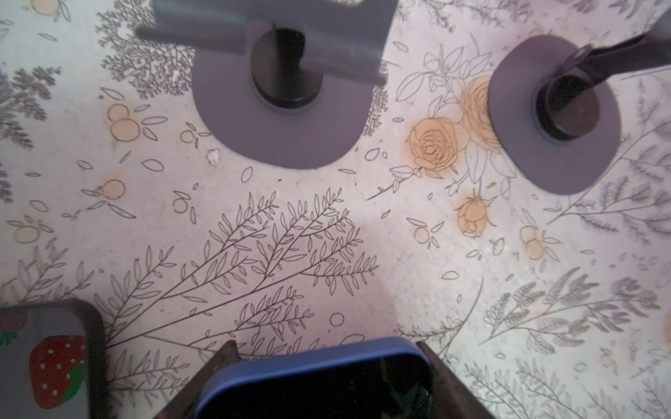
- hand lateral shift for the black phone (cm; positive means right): -9.7
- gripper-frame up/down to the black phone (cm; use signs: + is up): 1.5
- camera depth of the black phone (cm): 8.3
